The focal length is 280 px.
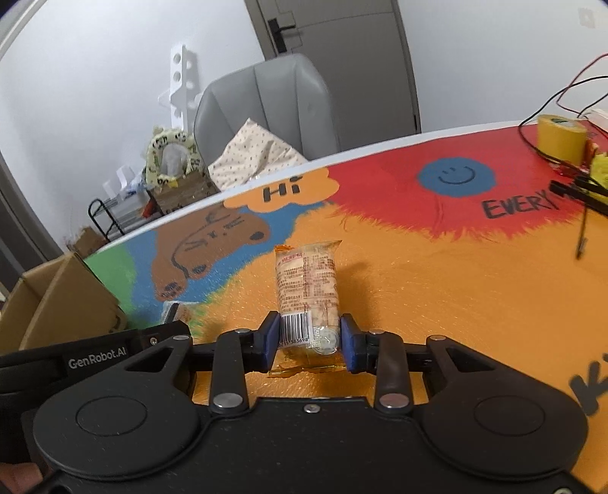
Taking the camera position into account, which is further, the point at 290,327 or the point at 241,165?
the point at 241,165

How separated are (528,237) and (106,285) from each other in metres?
0.497

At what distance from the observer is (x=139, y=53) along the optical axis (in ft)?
3.851

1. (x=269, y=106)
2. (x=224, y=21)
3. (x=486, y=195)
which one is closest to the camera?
(x=486, y=195)

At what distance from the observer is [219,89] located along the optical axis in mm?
802

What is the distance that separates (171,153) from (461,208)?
5.154ft

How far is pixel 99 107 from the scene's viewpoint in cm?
132.6

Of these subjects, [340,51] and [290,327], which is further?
[340,51]

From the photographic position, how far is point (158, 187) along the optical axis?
4.833 feet

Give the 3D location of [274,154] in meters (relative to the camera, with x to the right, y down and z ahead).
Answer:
(-0.116, -0.298, 0.838)

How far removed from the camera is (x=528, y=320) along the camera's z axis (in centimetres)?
14.5

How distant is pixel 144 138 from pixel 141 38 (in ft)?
2.279

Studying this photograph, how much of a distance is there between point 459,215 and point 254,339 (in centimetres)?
21.7

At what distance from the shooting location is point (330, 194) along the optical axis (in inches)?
12.61

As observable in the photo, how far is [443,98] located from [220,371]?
1.588 meters

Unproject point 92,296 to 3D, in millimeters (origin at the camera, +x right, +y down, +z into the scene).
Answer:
(-202, 42, 200)

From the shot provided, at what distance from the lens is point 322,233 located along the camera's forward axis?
0.272 metres

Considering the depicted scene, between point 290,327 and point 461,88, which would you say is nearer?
point 290,327

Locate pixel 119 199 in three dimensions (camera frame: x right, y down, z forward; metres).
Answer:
(-1.298, -0.344, 1.563)

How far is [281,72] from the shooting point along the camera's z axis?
2.509 feet

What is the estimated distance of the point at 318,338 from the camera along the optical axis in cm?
12.9

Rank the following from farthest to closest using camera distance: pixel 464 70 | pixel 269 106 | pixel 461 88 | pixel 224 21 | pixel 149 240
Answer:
pixel 224 21, pixel 461 88, pixel 464 70, pixel 269 106, pixel 149 240

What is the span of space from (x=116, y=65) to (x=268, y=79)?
4.349ft
